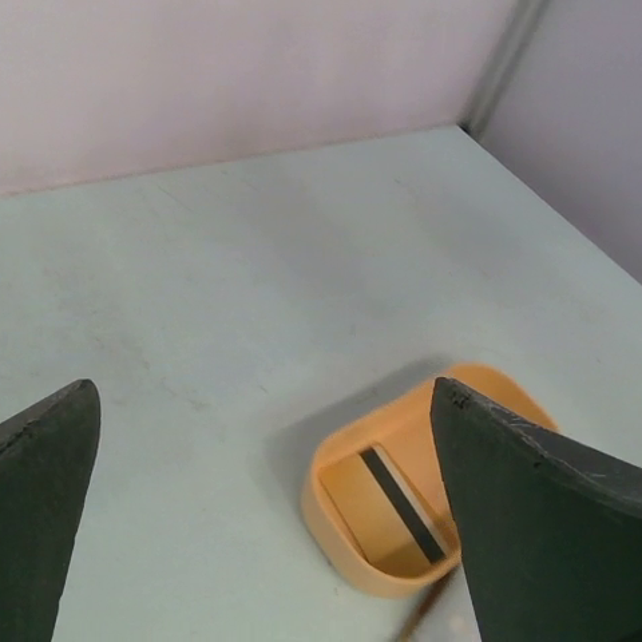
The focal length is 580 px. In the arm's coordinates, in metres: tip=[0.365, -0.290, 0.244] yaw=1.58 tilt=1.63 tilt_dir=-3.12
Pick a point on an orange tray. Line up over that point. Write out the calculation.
Orange tray: pixel (373, 495)
Where the gripper would land: (190, 635)
Offset right in the picture: about 0.115 m
Offset up in the picture: about 0.091 m
Picture right, in the arm's axes = (cos(yaw), sin(yaw)) = (cos(1.58), sin(1.58)) = (-0.009, 1.000)
Picture up, in the arm's axes = (-sin(yaw), cos(yaw)) = (-1.000, -0.009)
Move = offset right * picture right + offset up * picture up = 0.115 * (-0.009, 1.000) + 0.091 * (-1.000, -0.009) = (-0.092, 0.114) m
Goal = tip + move = (0.365, -0.290) + (-0.092, 0.114) = (0.273, -0.176) m
Length of the move = sqrt((-0.092)^2 + 0.114^2) = 0.146 m
Already lined up (within 0.02 m)? 0.146 >= 0.02, so no
